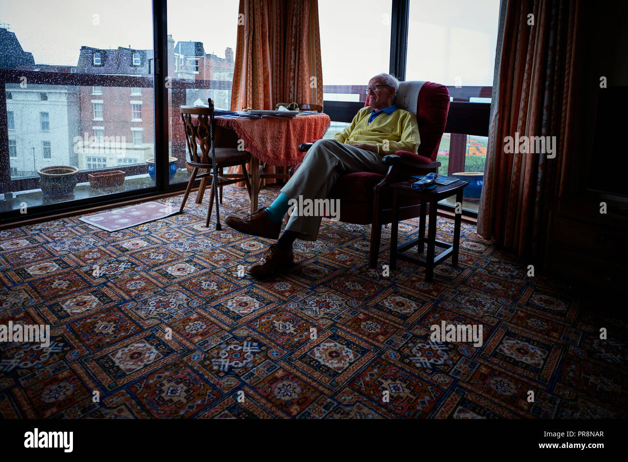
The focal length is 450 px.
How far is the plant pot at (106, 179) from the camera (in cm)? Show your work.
Edge pixels: (88, 179), (125, 176)
True size: about 31.4 cm
Size in pixels = sqrt((125 - 88)^2 + (179 - 176)^2) = 37 px
Distance = focal length * true size / size in pixels = 450 * 31.4 / 37 = 381.9 cm
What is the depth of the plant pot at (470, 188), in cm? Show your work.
Edge pixels: (452, 175), (483, 175)
True size: about 26.7 cm
Size in pixels = 483 - 452 = 31 px
Distance = focal length * true size / size in pixels = 450 * 26.7 / 31 = 387.6 cm
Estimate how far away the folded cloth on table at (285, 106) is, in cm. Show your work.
Edge pixels: (275, 106), (298, 106)
True size: about 18.7 cm
Size in pixels = 298 - 275 = 23 px
Distance = focal length * true size / size in pixels = 450 * 18.7 / 23 = 365.9 cm
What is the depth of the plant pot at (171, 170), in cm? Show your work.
Edge pixels: (148, 168), (176, 168)
True size: about 27.2 cm
Size in pixels = 176 - 148 = 28 px
Distance = focal length * true size / size in pixels = 450 * 27.2 / 28 = 437.1 cm
